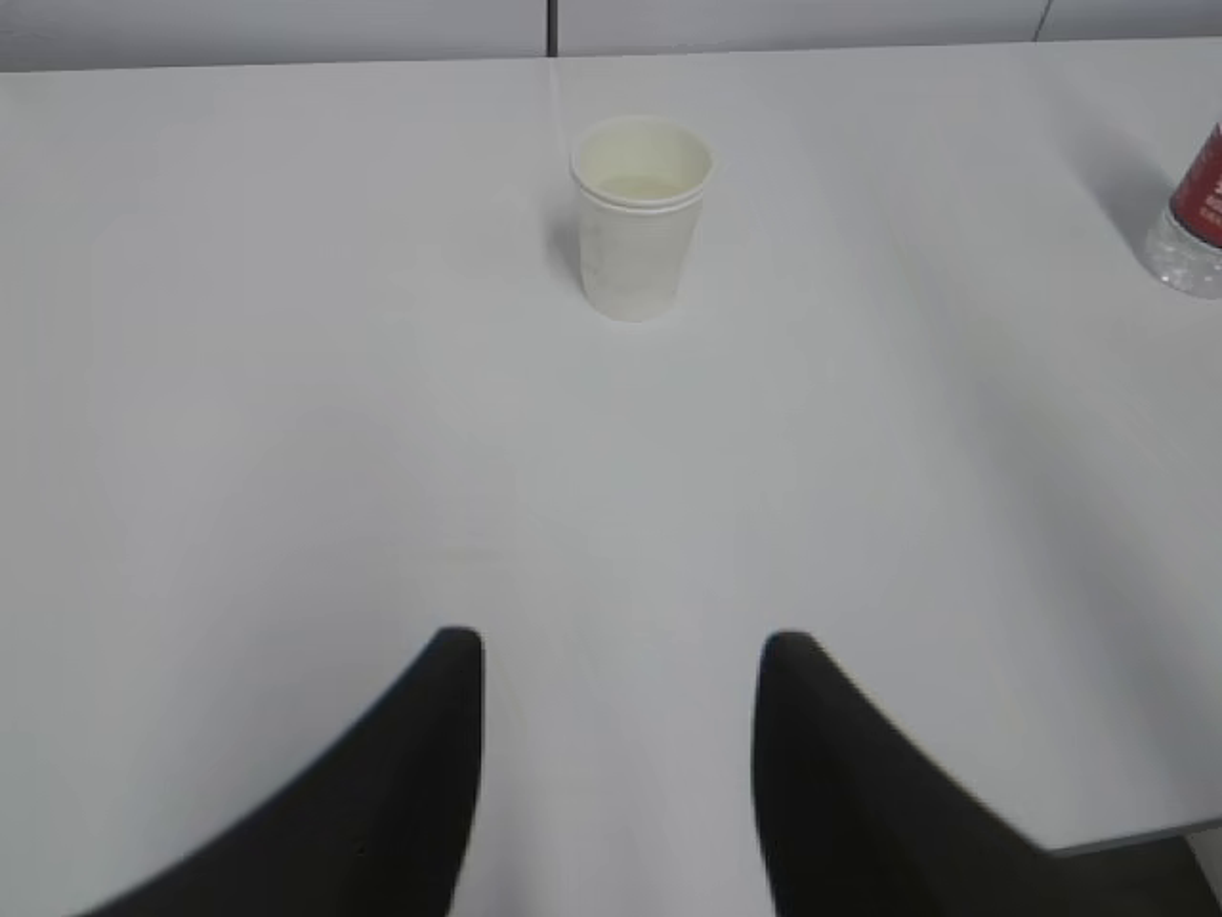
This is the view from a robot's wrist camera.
Query: Measured horizontally, which is nearer the left border of the photo: the cup at (642,170) or the bottle at (1186,234)?
Result: the cup
Query: Which side of the cup at (642,170) is the inner side, facing the bottle at (1186,234), in the image, right or left?
Result: right
